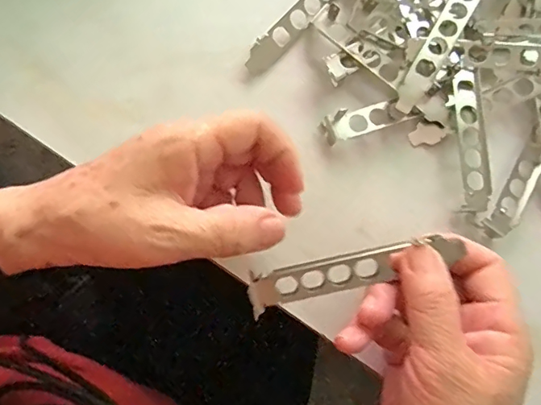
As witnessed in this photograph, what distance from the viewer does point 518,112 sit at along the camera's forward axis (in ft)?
1.102

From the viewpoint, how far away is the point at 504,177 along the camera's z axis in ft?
1.069

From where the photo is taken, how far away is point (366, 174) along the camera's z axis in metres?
0.332

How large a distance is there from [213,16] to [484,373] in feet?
0.943

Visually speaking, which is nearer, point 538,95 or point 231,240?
point 231,240

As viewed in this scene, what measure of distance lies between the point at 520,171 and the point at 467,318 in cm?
12.5

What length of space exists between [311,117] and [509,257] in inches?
6.42

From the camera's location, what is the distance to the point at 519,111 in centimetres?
33.6

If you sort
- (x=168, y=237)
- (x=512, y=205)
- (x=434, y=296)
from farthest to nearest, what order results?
(x=512, y=205) > (x=434, y=296) > (x=168, y=237)

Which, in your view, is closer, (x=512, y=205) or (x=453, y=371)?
(x=453, y=371)

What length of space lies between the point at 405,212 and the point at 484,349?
0.350ft

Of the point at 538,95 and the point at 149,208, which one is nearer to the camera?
the point at 149,208

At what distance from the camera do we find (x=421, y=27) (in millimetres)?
345

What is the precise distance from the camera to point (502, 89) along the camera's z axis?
33.7cm

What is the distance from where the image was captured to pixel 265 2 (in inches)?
13.78

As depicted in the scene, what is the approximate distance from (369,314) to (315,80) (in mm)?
176

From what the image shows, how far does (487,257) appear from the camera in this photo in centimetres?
26.7

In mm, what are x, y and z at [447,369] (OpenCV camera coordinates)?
(83, 79, 228)

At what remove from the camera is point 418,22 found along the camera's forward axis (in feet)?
1.135

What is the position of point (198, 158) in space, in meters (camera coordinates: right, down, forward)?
(-0.036, -0.022, 0.236)

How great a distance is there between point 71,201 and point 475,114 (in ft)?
0.884

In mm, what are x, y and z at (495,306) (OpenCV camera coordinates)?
(120, 55, 258)

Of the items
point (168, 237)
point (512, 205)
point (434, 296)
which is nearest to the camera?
point (168, 237)
